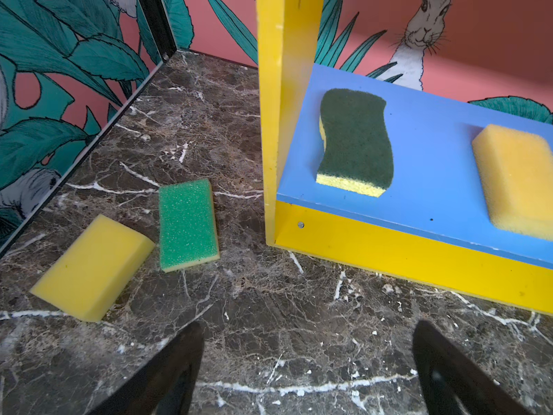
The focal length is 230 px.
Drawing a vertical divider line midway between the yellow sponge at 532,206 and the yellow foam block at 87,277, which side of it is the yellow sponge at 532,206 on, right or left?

Right.

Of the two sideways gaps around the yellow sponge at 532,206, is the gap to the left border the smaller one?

No.

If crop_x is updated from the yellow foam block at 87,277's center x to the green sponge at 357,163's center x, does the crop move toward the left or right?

Right.

